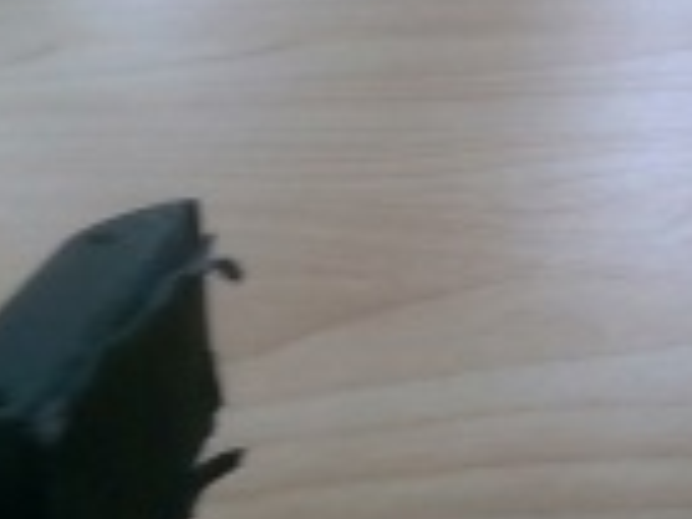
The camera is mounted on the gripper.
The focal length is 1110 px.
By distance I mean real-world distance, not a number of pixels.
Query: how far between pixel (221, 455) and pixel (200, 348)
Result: 9 cm
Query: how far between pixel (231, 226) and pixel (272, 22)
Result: 9 cm
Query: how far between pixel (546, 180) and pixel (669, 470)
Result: 8 cm
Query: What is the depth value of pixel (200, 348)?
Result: 9 cm
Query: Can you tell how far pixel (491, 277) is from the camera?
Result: 21 cm
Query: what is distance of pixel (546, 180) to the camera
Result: 23 cm
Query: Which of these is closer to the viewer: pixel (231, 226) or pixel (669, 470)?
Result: pixel (669, 470)
